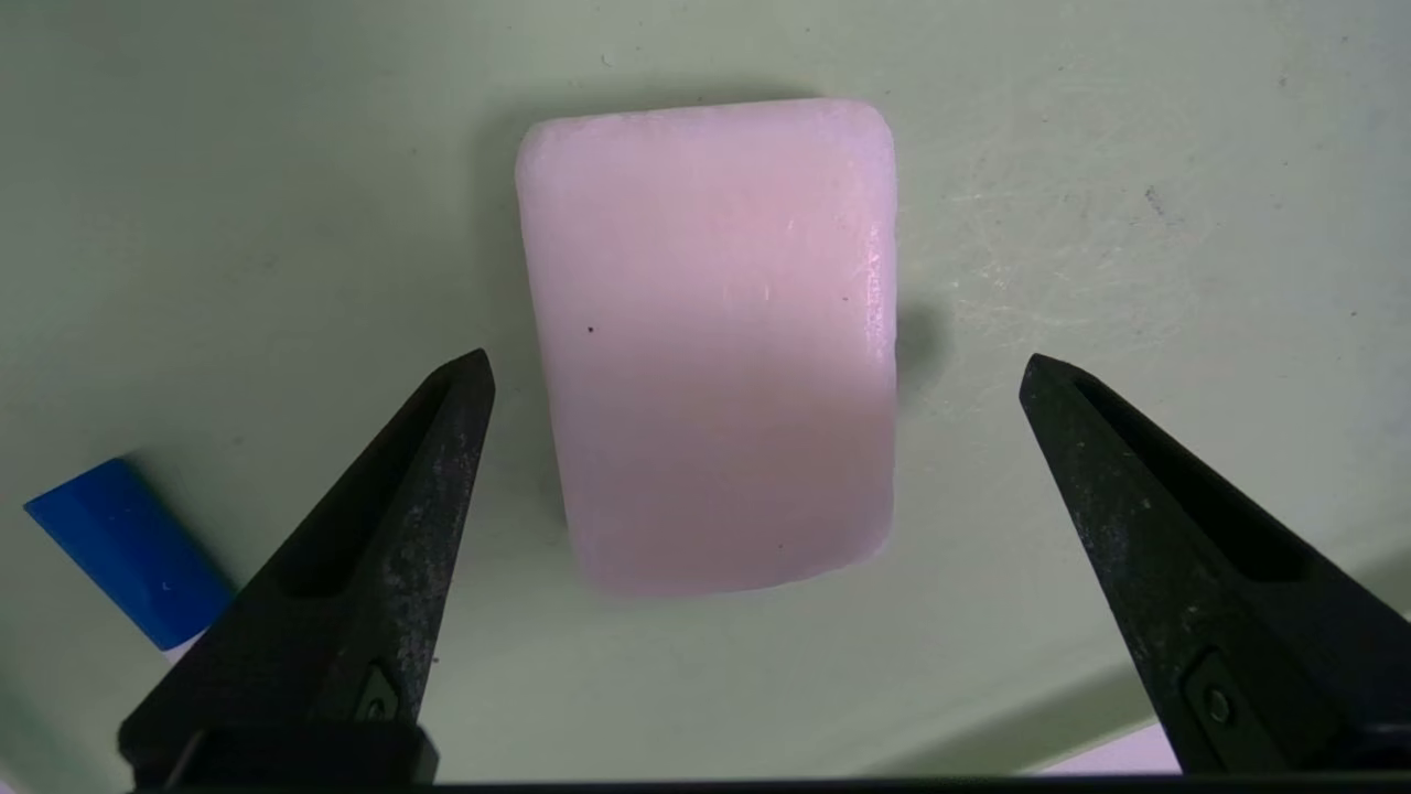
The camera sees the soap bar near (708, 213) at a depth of 110 millimetres.
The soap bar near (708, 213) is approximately 59 millimetres in width.
